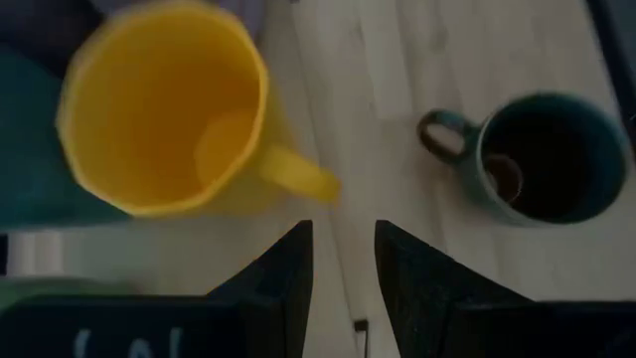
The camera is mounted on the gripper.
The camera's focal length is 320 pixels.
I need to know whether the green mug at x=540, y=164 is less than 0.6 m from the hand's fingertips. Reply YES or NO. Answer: YES
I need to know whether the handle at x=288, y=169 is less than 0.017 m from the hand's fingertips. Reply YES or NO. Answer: NO
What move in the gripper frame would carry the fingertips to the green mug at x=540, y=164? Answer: right: 0.192 m; down: 0.030 m; forward: 0.187 m
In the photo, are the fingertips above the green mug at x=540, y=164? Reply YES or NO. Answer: NO
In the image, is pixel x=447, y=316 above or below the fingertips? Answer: below
